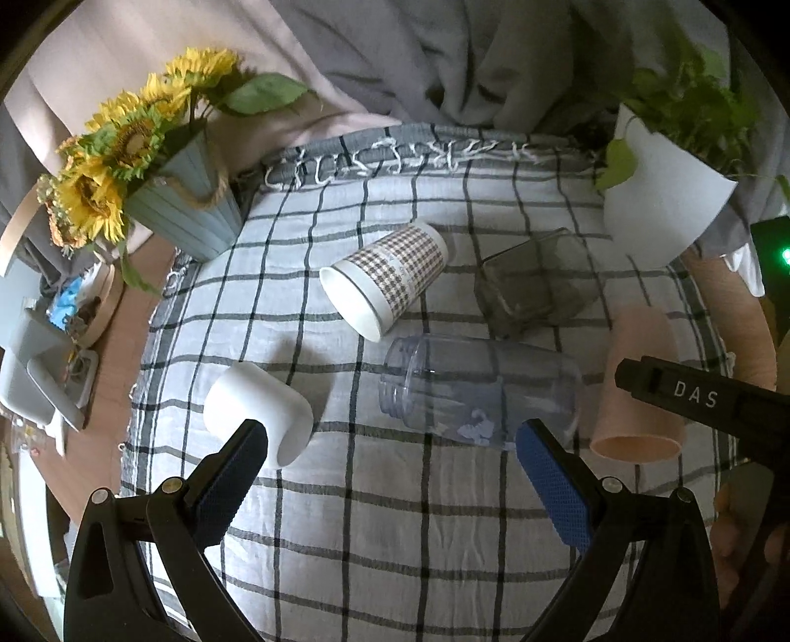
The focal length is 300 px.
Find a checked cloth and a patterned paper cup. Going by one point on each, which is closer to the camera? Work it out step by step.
Checked cloth: at (393, 534), depth ≈ 18.8 cm
Patterned paper cup: at (374, 284), depth ≈ 21.2 cm
Depths: 18.8 < 21.2
Closer to the camera: checked cloth
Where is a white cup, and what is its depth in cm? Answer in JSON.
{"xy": [245, 391], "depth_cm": 19.2}
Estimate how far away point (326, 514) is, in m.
0.202
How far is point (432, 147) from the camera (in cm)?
33.0
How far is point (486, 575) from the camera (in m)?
0.162
